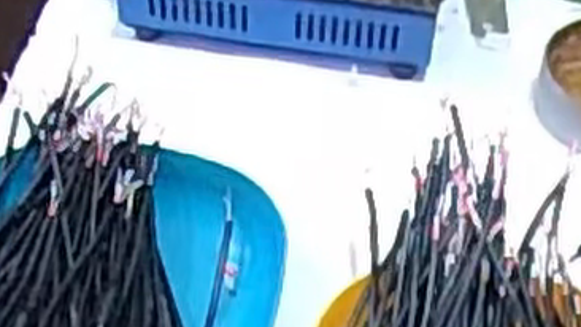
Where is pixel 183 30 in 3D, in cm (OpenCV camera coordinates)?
(-5.1, -6.3, 58.0)

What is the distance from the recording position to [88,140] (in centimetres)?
49.6

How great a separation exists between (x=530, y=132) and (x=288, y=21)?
0.121m

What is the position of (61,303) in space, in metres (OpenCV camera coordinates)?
(-0.086, 0.053, 0.454)

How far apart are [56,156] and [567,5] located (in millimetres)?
270

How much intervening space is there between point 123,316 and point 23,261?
0.045m

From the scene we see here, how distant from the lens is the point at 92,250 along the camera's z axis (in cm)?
47.2

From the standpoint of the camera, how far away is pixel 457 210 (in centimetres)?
46.5

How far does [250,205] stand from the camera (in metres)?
0.499

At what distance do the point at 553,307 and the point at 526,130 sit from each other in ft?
0.407

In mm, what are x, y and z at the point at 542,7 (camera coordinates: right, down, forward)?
(123, -77, 609)

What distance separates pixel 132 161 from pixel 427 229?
126 mm

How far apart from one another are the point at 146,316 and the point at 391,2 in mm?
187

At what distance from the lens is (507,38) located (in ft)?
1.955

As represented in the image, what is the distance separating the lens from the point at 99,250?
0.474 metres

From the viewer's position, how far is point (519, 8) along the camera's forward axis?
1.998 ft

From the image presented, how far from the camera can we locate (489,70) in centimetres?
58.2

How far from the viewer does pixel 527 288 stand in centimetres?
45.7
